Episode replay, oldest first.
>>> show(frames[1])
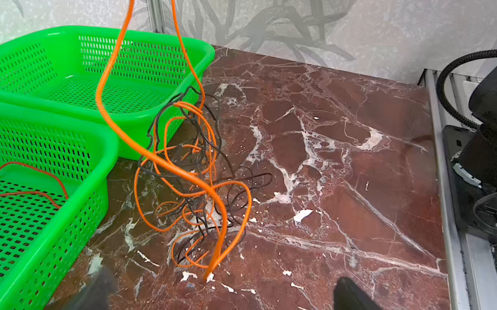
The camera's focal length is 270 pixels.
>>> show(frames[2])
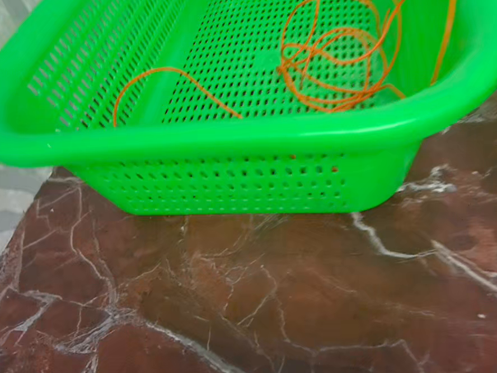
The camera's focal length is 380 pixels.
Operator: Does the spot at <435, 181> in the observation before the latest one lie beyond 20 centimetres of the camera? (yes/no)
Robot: yes
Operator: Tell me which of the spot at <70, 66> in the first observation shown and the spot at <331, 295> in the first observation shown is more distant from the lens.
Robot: I'd go with the spot at <70, 66> in the first observation shown.
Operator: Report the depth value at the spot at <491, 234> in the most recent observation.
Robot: I'd say 19.4 centimetres.
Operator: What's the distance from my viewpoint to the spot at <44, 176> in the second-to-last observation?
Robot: 35.1 centimetres.
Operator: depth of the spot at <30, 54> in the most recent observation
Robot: Approximately 23.9 centimetres.
